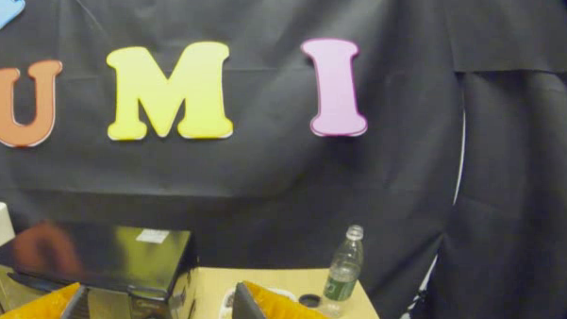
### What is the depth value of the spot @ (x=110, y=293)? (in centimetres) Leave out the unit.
29.7

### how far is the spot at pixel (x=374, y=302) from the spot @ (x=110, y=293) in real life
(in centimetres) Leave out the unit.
90.4

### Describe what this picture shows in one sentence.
Large colourful letters hang on a dark cloth backdrop above a table holding a bottle and a dark box-like object, with orange gripper fingers at the bottom edge.

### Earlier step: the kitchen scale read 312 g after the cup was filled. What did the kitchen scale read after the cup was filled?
It read 312 g.

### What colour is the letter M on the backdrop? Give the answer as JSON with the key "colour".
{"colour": "yellow"}

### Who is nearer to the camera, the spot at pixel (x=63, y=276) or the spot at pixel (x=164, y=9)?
spot at pixel (x=63, y=276)

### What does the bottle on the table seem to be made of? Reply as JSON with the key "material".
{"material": "clear plastic"}

